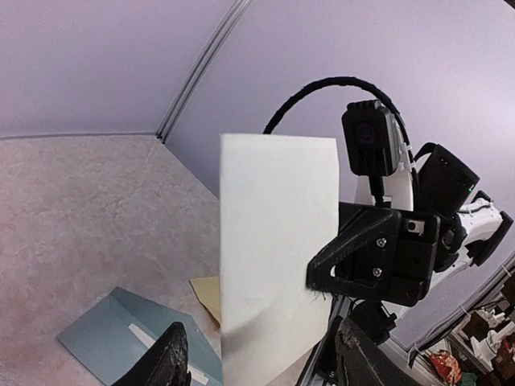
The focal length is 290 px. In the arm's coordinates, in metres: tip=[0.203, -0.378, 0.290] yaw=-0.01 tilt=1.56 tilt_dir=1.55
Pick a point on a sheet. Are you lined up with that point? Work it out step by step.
Sheet: at (273, 242)
Where the gripper would land if lowered straight down: (233, 357)
Offset right in the image ≈ -0.005 m, after correcting for the viewing angle (in raw pixels, the point is right of the landing spot)
Offset up in the image ≈ 0.033 m
Image right, in the arm's axes = (cos(yaw), sin(yaw)) = (cos(-0.01), sin(-0.01)) = (1.000, -0.010)
Image up, in the arm's axes = (-sin(yaw), cos(yaw)) = (0.010, 1.000)
Move = offset right × image right + offset up × image up = -0.005 × (1.000, -0.010) + 0.033 × (0.010, 1.000) = (-0.005, 0.033) m
New position = tip + move = (0.203, -0.378) + (-0.005, 0.033) = (0.198, -0.345) m
Distance to move = √((-0.005)² + 0.033²) = 0.033 m
Lined up (within 0.02 m)? 0.033 ≥ 0.02, so no
